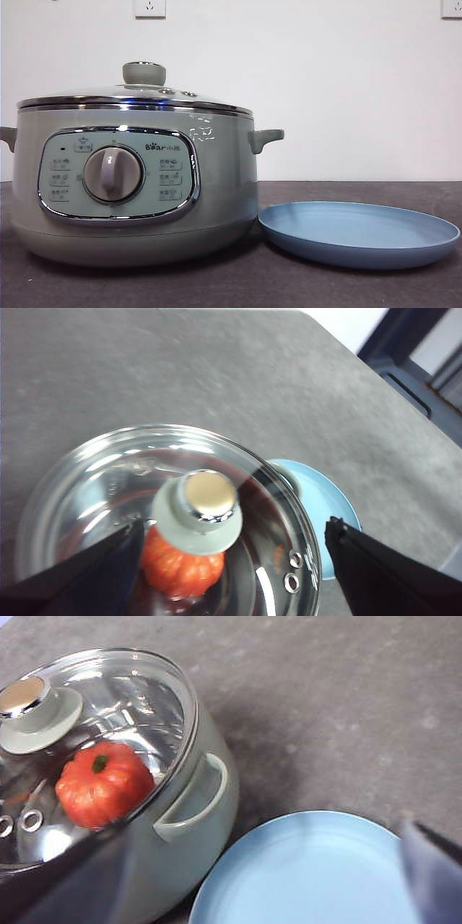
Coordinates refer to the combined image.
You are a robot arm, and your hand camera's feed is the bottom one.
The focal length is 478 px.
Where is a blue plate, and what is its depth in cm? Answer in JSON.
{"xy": [333, 896], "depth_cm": 40.1}
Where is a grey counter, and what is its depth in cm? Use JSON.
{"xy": [428, 651], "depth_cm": 56.7}
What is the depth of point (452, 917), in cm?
10.7
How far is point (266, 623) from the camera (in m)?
0.69
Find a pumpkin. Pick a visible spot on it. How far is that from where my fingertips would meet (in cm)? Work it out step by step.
Where the fingertips would meet: at (265, 828), depth ≈ 13.4 cm
Pumpkin: at (104, 783), depth ≈ 40.6 cm
Forward = object depth - fingertip depth = 40.6 - 13.4 = 27.2 cm
Right of the fingertips ≈ -13.7 cm
Down from the fingertips ≈ 1.5 cm
Distance = sqrt(forward^2 + right^2 + down^2) = sqrt(27.2^2 + (-13.7)^2 + 1.5^2) = 30.5 cm
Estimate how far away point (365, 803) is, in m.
0.46
